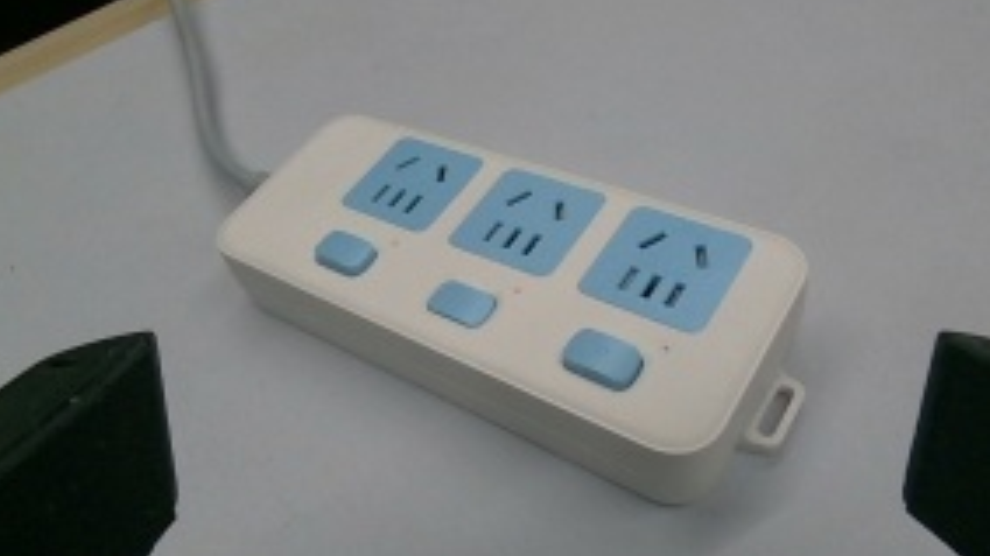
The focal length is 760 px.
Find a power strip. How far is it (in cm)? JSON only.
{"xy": [522, 291], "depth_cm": 19.9}
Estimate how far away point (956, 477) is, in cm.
8.6
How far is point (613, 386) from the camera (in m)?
0.18
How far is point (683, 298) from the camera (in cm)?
18.7
